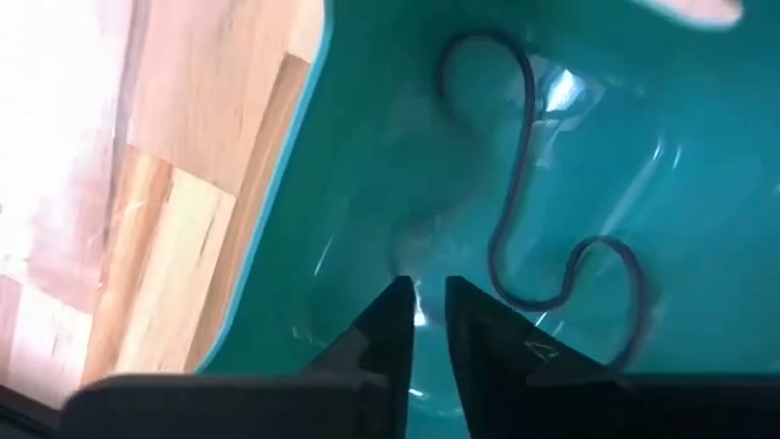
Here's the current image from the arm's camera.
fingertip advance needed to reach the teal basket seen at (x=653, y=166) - 0.7 inches
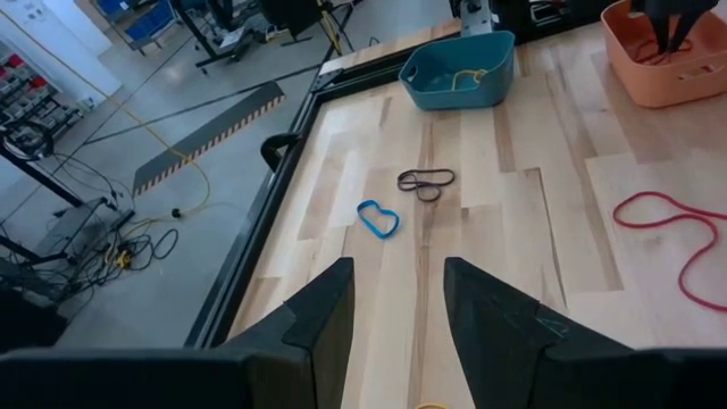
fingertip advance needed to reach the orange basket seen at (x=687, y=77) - 11.2 inches
